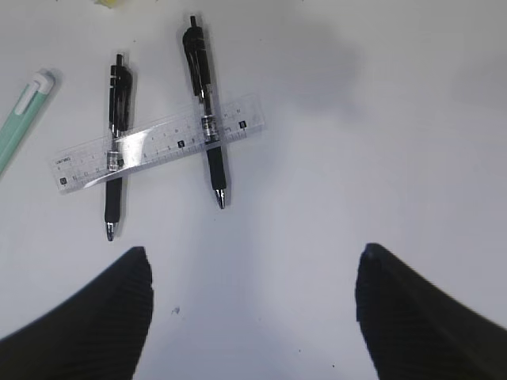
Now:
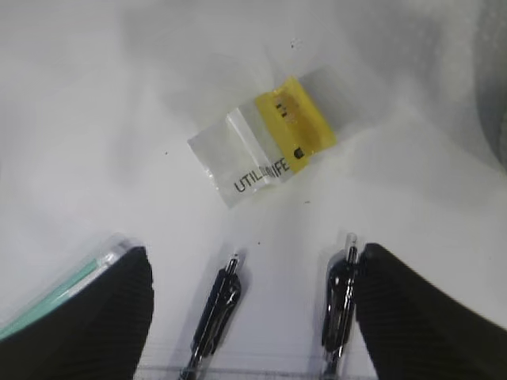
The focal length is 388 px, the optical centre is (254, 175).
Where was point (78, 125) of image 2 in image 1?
out of view
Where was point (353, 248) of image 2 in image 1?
[192, 17]
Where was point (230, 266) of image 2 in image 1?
[118, 60]
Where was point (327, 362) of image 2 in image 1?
[203, 107]
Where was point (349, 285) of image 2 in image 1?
[196, 41]
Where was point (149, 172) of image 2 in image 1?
[51, 17]
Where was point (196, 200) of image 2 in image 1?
[86, 25]
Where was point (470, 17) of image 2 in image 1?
out of view
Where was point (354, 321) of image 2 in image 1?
[214, 75]
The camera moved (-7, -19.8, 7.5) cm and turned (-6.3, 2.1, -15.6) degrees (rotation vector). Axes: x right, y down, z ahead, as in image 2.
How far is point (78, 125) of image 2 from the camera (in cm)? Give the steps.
Same point in image 1: out of view, so can't triangulate
Estimated depth ~ 21.4 cm
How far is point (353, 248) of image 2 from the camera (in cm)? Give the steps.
Same point in image 1: (192, 17)
Lens distortion: small
Corrected for the turn = (192, 17) rotated by (6.3, -2.1, 15.6) degrees = (227, -49)
Parallax in y = -49 - 248 = -297 px
Pixels from centre = -49 - 175 = -224 px
Depth = (focal length * move down - pixels from centre * move ahead) / parallax = (388 * (-19.8) - (-224) * 7.5) / (-297) = (-7682.4 - (-1680)) / (-297) = -6002.4 / (-297) = 20.2 cm
